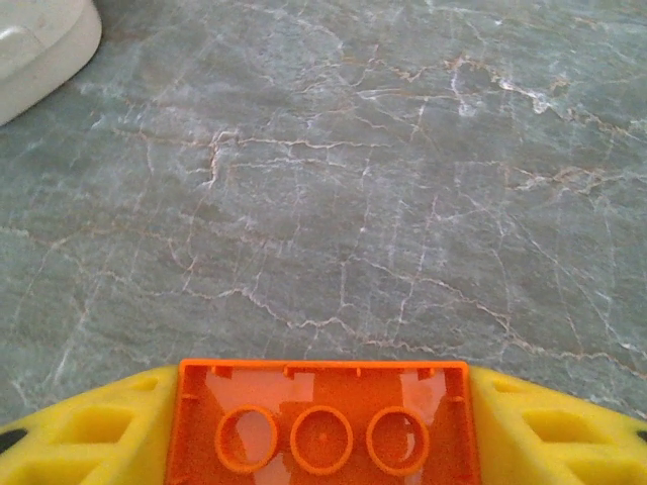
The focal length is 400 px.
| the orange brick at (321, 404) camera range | 3.6 inches. |
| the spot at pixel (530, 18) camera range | 5.9 inches. |
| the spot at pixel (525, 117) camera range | 5.1 inches. |
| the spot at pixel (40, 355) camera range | 4.1 inches. |
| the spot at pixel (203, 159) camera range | 5.0 inches. |
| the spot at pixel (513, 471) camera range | 2.9 inches. |
